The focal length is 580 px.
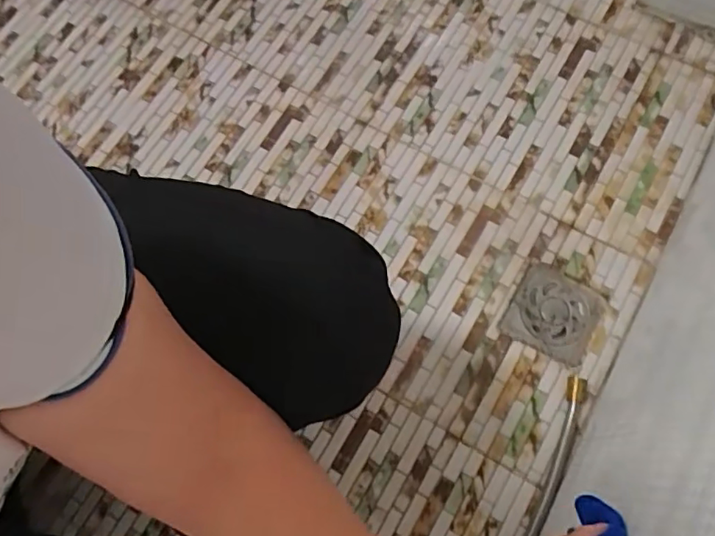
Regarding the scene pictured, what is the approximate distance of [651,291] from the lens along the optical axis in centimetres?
69.8

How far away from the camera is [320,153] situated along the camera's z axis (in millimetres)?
773

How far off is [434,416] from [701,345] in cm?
31.8

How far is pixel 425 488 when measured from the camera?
0.633 metres

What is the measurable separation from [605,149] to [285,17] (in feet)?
1.638

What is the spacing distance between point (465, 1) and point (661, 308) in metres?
0.512

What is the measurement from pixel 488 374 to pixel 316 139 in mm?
377

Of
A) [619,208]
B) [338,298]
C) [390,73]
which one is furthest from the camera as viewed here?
[390,73]

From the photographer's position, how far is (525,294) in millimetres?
699

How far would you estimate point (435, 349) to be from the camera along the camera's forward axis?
684mm

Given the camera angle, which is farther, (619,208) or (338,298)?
(619,208)

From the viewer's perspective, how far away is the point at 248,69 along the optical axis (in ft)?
2.722

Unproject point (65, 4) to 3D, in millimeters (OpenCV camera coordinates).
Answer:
(-454, -411, 900)

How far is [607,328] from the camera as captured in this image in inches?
26.82

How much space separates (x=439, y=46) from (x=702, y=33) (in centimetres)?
37.3

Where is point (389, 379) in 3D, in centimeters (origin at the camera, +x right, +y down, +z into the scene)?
(3.7, 13.0, 67.2)

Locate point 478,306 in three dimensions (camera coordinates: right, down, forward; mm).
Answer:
(146, 46, 696)

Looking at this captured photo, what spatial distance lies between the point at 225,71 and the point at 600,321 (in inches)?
23.90

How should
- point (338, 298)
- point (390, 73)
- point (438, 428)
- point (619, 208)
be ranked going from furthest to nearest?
point (390, 73) → point (619, 208) → point (438, 428) → point (338, 298)

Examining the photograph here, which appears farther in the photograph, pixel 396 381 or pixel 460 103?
pixel 460 103

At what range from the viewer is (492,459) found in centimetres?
64.0

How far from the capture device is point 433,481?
0.634 meters

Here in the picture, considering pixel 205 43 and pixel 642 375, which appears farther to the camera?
pixel 205 43
